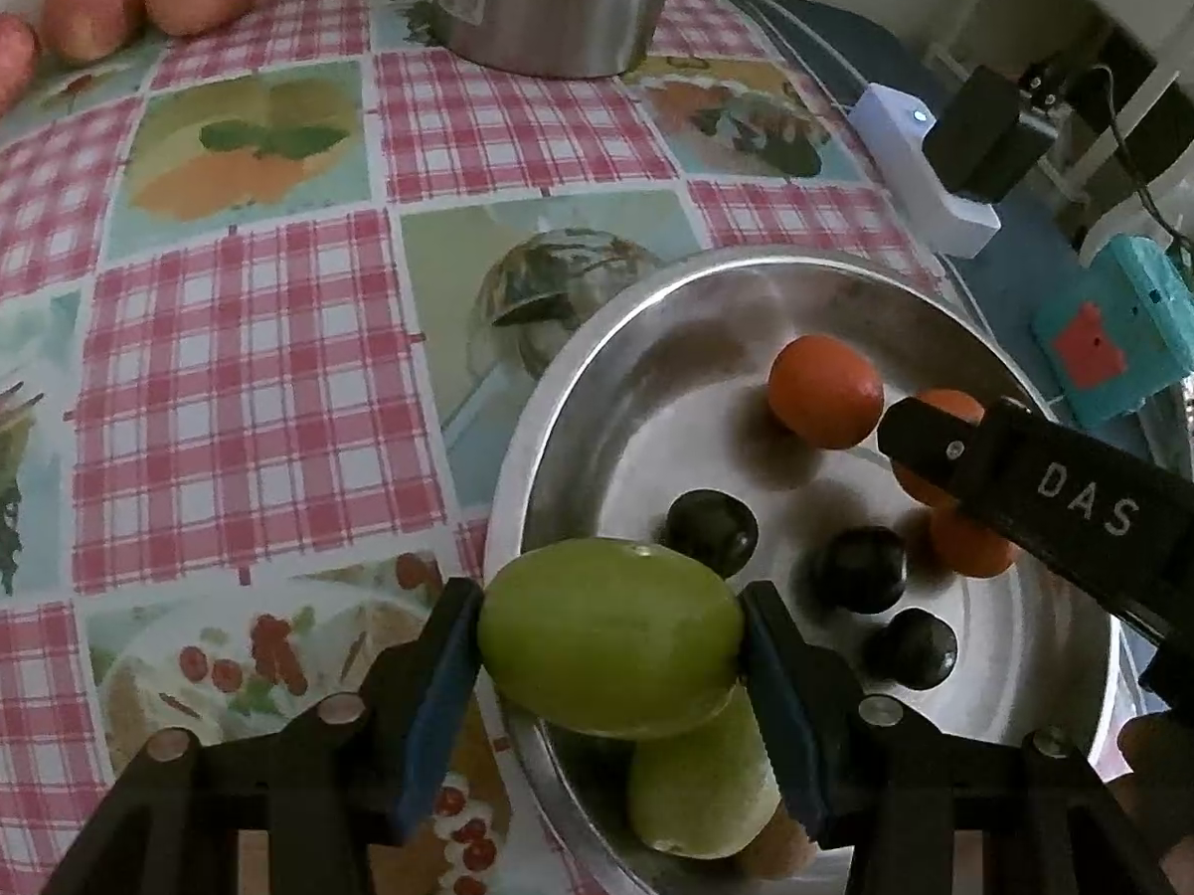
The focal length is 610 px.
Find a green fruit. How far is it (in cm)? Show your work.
Location: (600, 634)
Edges: (479, 622), (737, 654)
Size in the image = √((737 − 479)² + (654 − 622)²) = 260 px
True size ≈ 4.6 cm
Distance from the camera = focal length × true size ÷ size in the image = 610 × 4.6 ÷ 260 = 10.8 cm
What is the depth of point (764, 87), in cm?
31.1
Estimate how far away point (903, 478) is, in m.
0.186
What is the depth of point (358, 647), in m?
0.146
